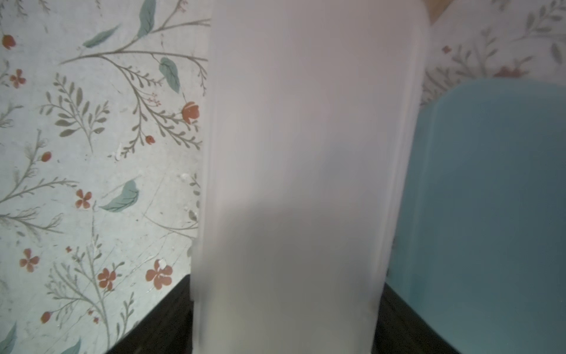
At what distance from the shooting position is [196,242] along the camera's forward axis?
117 millimetres

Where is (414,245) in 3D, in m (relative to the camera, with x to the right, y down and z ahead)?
(0.071, 0.036, 0.105)

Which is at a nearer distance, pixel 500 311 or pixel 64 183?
pixel 500 311

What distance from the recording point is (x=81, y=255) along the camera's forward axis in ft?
0.418

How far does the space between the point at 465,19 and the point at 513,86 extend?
4.1cm

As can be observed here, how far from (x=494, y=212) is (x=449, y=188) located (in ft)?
0.078

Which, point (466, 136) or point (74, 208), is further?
point (74, 208)

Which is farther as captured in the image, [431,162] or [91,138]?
[91,138]

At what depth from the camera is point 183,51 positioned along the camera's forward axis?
0.405 ft

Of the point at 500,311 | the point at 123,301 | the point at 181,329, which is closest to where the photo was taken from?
the point at 181,329

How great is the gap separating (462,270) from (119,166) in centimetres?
20.5

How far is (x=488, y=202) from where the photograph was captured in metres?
0.102

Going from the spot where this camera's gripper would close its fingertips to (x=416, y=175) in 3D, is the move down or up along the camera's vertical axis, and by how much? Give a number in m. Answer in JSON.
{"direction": "up", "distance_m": 0.050}

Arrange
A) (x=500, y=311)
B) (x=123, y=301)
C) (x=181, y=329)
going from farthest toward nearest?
1. (x=123, y=301)
2. (x=500, y=311)
3. (x=181, y=329)

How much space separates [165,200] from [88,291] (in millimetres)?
76

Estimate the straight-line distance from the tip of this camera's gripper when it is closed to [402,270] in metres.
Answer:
0.066

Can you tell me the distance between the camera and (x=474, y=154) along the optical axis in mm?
103

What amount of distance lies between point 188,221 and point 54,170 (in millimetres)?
100

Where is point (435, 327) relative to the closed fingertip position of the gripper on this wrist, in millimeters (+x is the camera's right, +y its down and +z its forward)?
(80, 24, 8)

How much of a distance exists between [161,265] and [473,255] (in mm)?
175

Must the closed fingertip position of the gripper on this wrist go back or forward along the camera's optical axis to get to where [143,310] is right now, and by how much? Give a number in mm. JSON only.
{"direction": "forward", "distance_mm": 27}

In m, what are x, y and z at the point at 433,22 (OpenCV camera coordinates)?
(0.083, -0.076, 0.107)

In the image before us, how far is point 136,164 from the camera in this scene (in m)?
0.125

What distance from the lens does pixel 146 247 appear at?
0.403ft

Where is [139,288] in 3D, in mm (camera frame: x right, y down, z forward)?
(-87, 66, 123)

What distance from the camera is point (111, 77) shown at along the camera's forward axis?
129 mm

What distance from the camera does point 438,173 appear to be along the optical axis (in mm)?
105
